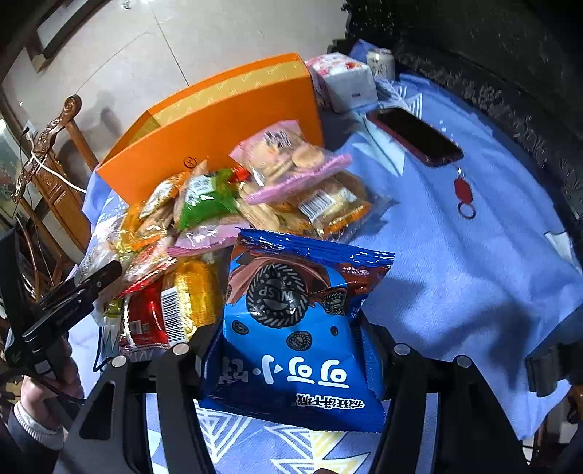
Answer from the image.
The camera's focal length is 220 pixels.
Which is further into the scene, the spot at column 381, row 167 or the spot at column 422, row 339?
The spot at column 381, row 167.
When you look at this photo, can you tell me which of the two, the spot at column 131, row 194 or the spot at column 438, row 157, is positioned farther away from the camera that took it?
The spot at column 131, row 194.
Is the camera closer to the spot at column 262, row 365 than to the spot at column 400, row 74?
Yes.
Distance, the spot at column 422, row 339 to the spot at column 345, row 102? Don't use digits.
Thirty-seven centimetres.
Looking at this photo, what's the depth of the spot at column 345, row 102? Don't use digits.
Thirty-two centimetres.
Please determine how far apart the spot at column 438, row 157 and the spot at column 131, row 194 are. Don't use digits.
Forty-five centimetres.
